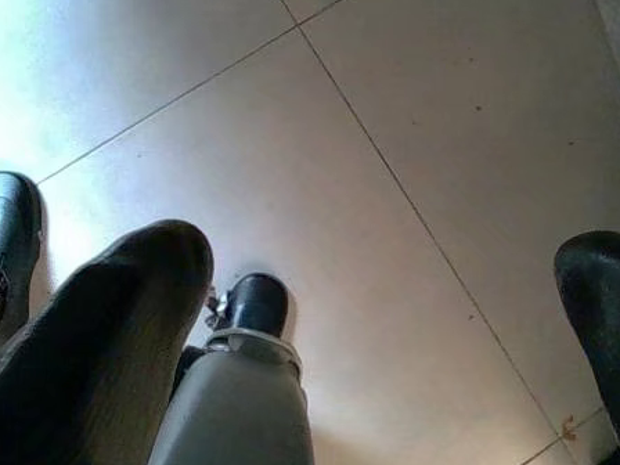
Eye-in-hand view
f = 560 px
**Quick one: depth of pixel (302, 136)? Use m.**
Pixel (302, 136) sits about 0.620 m away.

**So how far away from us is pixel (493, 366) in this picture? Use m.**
About 0.655 m from the camera.

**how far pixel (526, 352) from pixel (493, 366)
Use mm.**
43 mm

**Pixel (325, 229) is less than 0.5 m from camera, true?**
No

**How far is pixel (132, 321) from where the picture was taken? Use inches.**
About 2.8 in.

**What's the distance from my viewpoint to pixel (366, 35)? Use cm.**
It's about 61.3 cm away.

